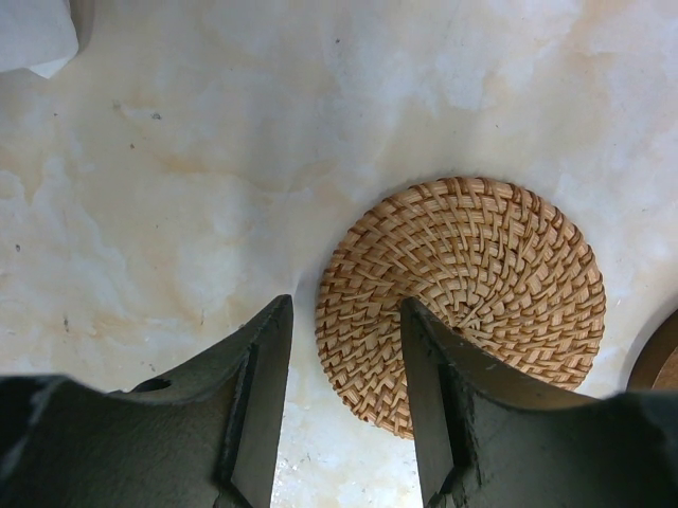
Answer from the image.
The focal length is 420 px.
How far is the table @ 192,181 from where the picture was taken? Roughly is fine. Answer in a sentence. Seen from the camera, the table @ 192,181 lies at a depth of 149 millimetres.
What depth does the camera see the surface at 107,350 at? Roughly is fine. Answer in a sentence. The camera is separated from the surface at 107,350 by 167 millimetres.
which one is more distant the surface at 56,363 or the surface at 393,36
Answer in a sentence. Of the surface at 56,363 and the surface at 393,36, the one farther from the camera is the surface at 56,363.
depth from camera for the surface at 157,42
Roughly is fine. Answer in a sentence. The image puts the surface at 157,42 at a depth of 138 millimetres.
The table @ 192,181 from the woven coaster @ 476,276, distance? Roughly is fine. Answer in a sentence. The table @ 192,181 and the woven coaster @ 476,276 sit about 108 millimetres from each other.
If I'm looking through this camera, how far away is the surface at 461,270? Roughly is fine. Answer in a sentence. The range from the camera to the surface at 461,270 is 148 millimetres.
Tell me if the woven coaster @ 476,276 is beyond 250 millimetres from the camera. (Y/N) N.
